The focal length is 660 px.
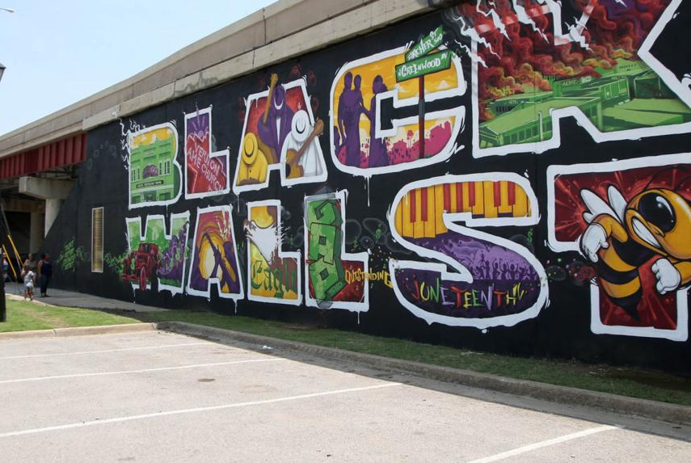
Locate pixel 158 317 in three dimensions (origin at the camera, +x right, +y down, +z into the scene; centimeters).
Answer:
(-497, 228, 1769)

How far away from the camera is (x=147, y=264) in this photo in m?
22.4

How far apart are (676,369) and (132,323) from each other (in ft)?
39.1

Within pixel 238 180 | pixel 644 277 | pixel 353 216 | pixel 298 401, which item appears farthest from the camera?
pixel 238 180

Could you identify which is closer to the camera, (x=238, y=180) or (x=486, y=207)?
(x=486, y=207)

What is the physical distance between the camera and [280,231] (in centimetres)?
1651

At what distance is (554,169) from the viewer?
1038 cm

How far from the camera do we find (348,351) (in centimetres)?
1138

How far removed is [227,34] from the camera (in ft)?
61.5

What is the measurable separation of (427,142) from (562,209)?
10.9 ft

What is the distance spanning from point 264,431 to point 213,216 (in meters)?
13.3

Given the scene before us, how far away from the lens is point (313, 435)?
20.5 feet

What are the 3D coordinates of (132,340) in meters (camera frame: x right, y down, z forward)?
(-4.46, 2.29, 13.94)

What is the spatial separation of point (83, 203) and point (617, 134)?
22884 millimetres

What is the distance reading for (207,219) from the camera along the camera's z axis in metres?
19.4

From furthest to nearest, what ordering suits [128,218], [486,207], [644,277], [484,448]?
[128,218] → [486,207] → [644,277] → [484,448]

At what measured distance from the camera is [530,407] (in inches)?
302

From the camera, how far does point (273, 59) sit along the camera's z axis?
1674 cm

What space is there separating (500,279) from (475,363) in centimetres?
180

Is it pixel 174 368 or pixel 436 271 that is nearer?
pixel 174 368

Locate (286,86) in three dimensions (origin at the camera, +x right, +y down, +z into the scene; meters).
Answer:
(-1.48, -3.67, 16.55)

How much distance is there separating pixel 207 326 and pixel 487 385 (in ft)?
26.7
